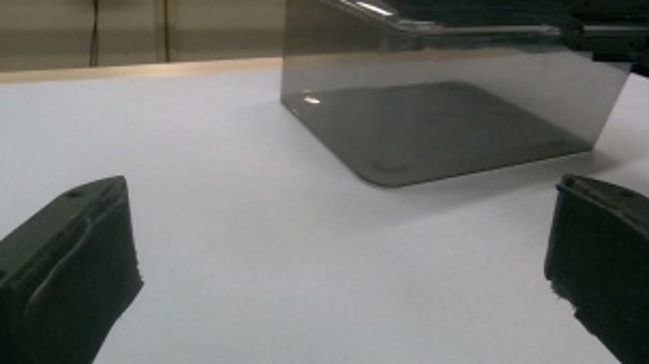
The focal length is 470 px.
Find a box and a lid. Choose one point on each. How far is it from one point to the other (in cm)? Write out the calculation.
Box: at (438, 86), depth ≈ 26.6 cm
Lid: at (423, 3), depth ≈ 30.0 cm
Offset in the image plane ≈ 6.0 cm
Depth offset = 30.0 − 26.6 = 3.4 cm
Distance = √(offset in the image plane² + depth offset²) = √(6.0² + 3.4²) = 6.9 cm
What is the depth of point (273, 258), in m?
0.23
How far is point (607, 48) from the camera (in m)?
0.28
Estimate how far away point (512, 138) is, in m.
0.32
